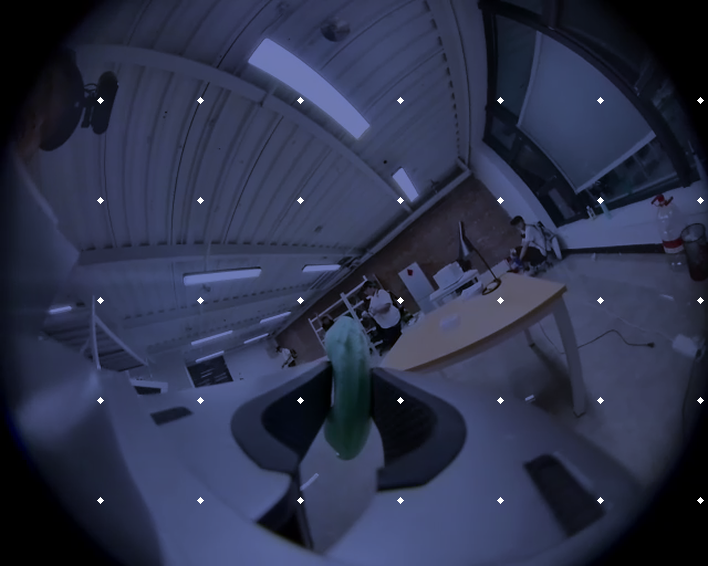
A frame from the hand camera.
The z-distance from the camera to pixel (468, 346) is 0.6 m.
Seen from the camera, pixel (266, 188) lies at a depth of 1.8 m.
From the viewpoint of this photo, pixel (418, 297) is 3.9 m away.
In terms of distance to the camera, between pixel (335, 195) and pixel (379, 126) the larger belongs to pixel (335, 195).
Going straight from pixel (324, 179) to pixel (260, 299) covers 3.5 m.
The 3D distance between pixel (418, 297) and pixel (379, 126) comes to 3.5 m.
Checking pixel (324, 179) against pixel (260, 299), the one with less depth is pixel (324, 179).
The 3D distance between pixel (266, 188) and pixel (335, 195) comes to 1.1 m.
